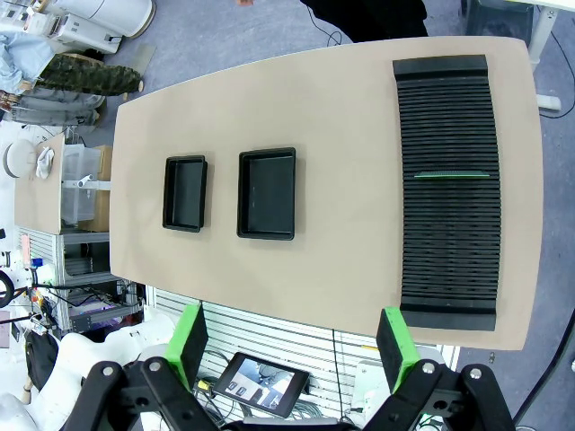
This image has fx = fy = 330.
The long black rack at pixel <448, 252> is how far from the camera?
Maybe 51 cm.
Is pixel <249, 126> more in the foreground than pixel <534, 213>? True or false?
false
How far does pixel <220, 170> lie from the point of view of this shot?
It's roughly 76 cm from the lens.
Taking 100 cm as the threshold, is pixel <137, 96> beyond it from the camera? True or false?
true
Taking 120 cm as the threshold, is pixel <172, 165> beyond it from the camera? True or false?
false
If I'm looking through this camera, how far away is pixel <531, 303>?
45 cm.
